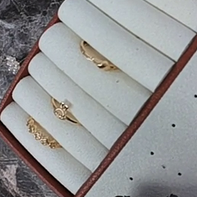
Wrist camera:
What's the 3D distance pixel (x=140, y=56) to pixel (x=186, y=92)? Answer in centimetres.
2.3 cm
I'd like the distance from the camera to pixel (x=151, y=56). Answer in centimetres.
9.8 cm
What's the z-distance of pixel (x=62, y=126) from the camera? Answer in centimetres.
11.7 cm
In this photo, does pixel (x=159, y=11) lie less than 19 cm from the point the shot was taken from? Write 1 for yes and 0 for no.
1
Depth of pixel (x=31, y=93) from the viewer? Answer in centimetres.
12.2 cm
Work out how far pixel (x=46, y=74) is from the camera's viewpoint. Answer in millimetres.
118 mm
